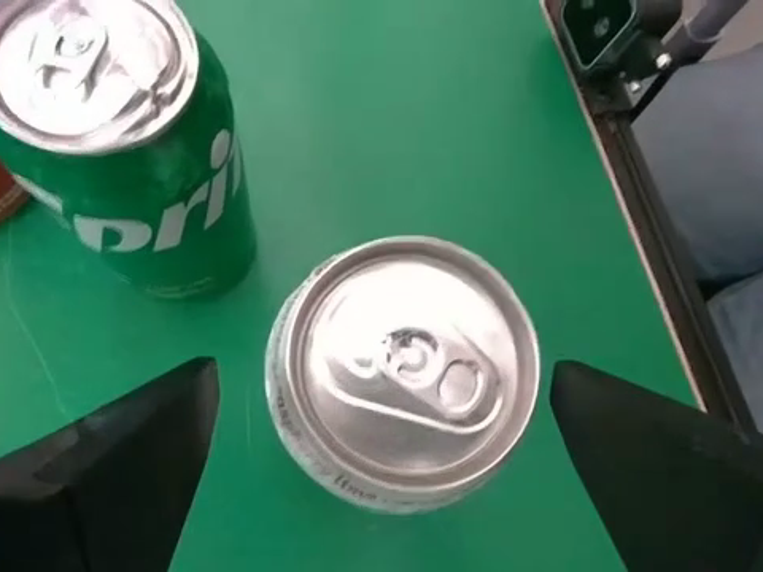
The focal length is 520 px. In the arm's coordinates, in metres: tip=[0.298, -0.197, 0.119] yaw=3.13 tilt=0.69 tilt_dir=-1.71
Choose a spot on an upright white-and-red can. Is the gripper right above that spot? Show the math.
Upright white-and-red can: pixel (402, 374)
Spot straight below the gripper: (387, 380)
Gap right in the picture ≈ 0.003 m
Gap up in the picture ≈ 0.001 m
Picture right, in the arm's axes = (cos(yaw), sin(yaw)) = (cos(3.13), sin(3.13)) = (-1.000, 0.012)
Picture up, in the arm's axes = (-sin(yaw), cos(yaw)) = (-0.012, -1.000)
Move = gap right × picture right + gap up × picture up = 0.003 × (-1.000, 0.012) + 0.001 × (-0.012, -1.000) = (-0.003, -0.001) m
Target = tip + move = (0.298, -0.197) + (-0.003, -0.001) = (0.295, -0.198) m
Distance to move = √((-0.003)² + (-0.001)²) = 0.003 m
Lined up (within 0.02 m)? 0.003 < 0.02, so yes
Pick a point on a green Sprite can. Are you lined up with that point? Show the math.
Green Sprite can: pixel (113, 143)
Spot straight below the gripper: (387, 380)
Gap right in the picture ≈ -0.063 m
Gap up in the picture ≈ 0.053 m
Picture right, in the arm's axes = (cos(yaw), sin(yaw)) = (cos(3.13), sin(3.13)) = (-1.000, 0.012)
Picture up, in the arm's axes = (-sin(yaw), cos(yaw)) = (-0.012, -1.000)
Move = gap right × picture right + gap up × picture up = -0.063 × (-1.000, 0.012) + 0.053 × (-0.012, -1.000) = (0.062, -0.054) m
Target = tip + move = (0.298, -0.197) + (0.062, -0.054) = (0.360, -0.251) m
Distance to move = √(0.062² + (-0.054)²) = 0.082 m
Lined up (within 0.02 m)? 0.082 ≥ 0.02, so no
